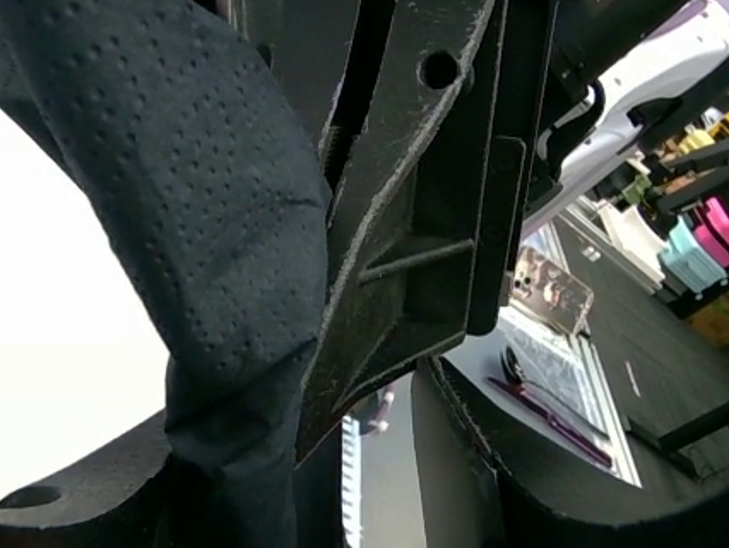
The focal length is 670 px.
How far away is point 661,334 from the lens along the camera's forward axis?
4680 millimetres

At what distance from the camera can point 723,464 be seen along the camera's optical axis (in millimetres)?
4004

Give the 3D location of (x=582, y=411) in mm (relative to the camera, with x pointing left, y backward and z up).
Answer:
(-280, -866, -177)

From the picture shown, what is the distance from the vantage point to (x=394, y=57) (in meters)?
0.131

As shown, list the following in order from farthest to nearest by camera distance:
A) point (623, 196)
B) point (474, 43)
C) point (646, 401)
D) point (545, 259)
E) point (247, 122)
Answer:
point (646, 401) > point (623, 196) > point (545, 259) > point (474, 43) > point (247, 122)

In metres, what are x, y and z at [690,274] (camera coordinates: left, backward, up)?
(-2.409, -5.012, -0.009)

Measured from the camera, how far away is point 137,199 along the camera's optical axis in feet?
0.242

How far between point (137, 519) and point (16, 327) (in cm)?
38.9

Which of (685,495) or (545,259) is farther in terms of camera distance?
(685,495)

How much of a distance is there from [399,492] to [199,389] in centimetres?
49.0

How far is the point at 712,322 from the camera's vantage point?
532.1cm

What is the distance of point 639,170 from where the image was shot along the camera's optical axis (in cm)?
137.1

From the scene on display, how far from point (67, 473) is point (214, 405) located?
0.020m

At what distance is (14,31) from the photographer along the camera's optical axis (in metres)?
0.066

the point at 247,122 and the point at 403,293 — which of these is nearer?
the point at 247,122

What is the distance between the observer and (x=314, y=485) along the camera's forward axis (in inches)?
5.03

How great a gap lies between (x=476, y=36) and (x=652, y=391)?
413.8cm

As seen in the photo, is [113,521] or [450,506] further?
[450,506]

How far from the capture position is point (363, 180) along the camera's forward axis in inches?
4.88

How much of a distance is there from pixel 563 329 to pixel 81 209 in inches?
28.20

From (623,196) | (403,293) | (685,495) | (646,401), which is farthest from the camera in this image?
(646,401)

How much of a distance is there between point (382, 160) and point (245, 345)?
0.052 m

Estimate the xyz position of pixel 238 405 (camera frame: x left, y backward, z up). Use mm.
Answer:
(17, -89, -18)
